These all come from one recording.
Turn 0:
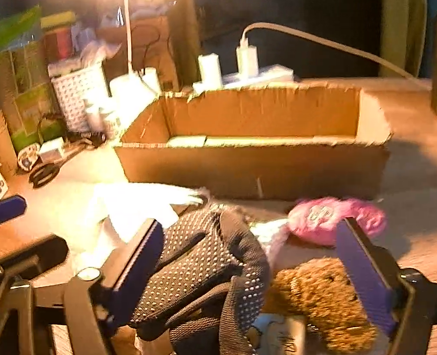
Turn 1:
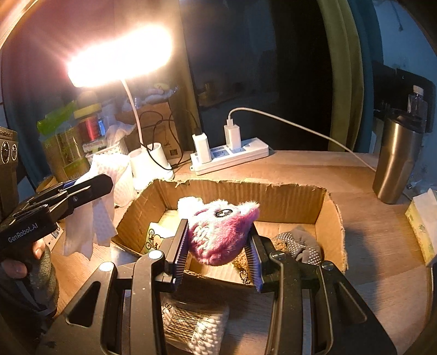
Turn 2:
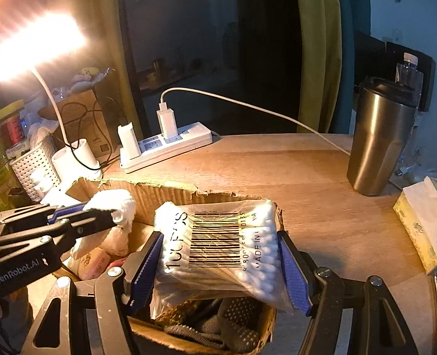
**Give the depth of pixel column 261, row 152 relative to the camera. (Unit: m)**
0.350 meters

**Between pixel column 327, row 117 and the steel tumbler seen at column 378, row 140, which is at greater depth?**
Pixel column 327, row 117

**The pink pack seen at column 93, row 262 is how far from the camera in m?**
0.163 meters

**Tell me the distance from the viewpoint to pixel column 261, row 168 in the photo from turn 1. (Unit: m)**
0.367 meters

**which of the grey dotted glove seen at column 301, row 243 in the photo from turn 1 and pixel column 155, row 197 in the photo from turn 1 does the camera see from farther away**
Pixel column 155, row 197 in the photo from turn 1

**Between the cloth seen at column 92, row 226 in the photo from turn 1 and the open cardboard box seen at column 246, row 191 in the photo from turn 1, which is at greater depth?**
The open cardboard box

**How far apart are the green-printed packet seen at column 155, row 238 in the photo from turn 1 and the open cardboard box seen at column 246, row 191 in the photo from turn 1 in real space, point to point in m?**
0.132 meters

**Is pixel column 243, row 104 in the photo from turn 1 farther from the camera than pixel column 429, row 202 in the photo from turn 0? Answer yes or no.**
Yes

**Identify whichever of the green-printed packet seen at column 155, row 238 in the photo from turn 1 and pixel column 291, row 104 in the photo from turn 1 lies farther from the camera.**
Pixel column 291, row 104 in the photo from turn 1

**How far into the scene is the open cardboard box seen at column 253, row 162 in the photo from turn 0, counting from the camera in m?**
0.214 meters

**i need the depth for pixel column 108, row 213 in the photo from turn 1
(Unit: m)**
0.127 meters

